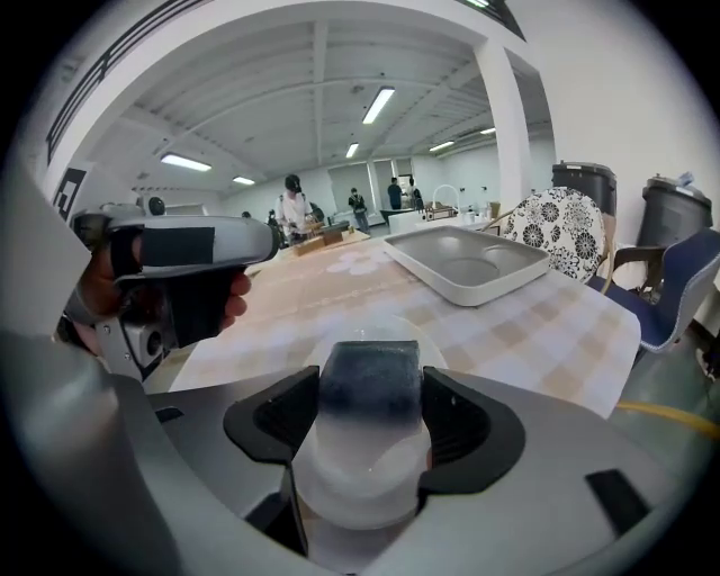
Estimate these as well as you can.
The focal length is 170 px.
I need to know which is nearer the camera, the spot at <320, 140> or the spot at <359, 270>. Answer: spot at <359, 270>
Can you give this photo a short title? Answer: Gripper at Work Over a Covered Table
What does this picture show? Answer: A fisheye view shows a gripper holding a translucent, dark-topped object over a cloth-covered table with a gray tray, while people stand in the background of a large white room.
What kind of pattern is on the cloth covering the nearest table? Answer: beige and white checks
Along the viewing direction, how far away is the tray at <466, 264>? In meters, please. Answer: 0.27
Is the spot at <495, 185> or is the spot at <253, 158> the farther one from the camera? Answer: spot at <495, 185>
